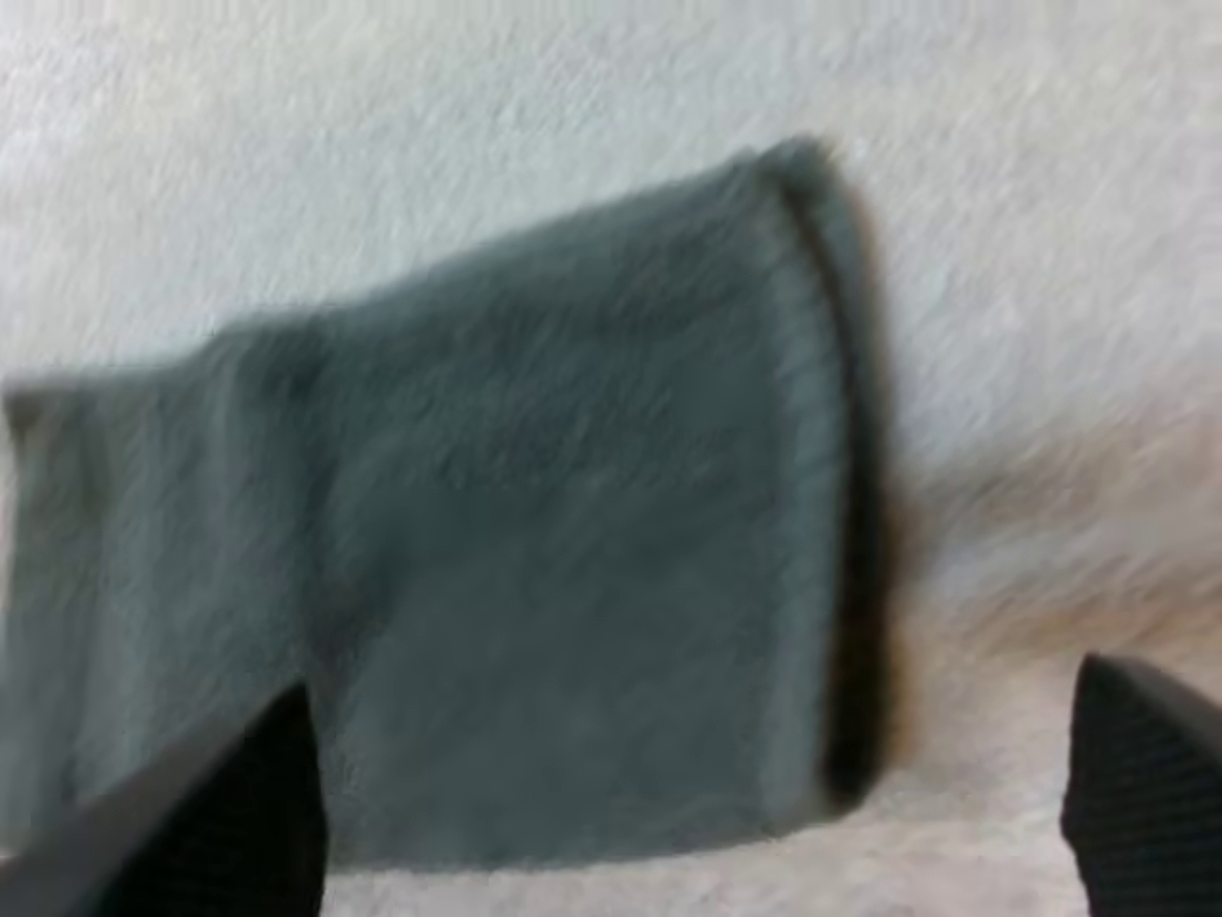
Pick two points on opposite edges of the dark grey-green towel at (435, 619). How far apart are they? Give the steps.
Physical size ≈ 15.4 cm
Opposite edges: (420, 278), (447, 866)
Size in the image = √((447 − 420)² + (866 − 278)²) = 589 px
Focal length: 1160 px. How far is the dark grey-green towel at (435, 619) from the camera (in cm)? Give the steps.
Distance from the camera = focal length × physical size / size in the image = 1160 × 15.4 / 589 = 30.3 cm
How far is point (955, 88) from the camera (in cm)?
25.0
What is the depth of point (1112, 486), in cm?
22.8
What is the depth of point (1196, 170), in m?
0.23
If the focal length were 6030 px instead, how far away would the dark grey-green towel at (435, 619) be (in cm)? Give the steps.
Distance from the camera = focal length × physical size / size in the image = 6030 × 15.4 / 589 = 157.7 cm
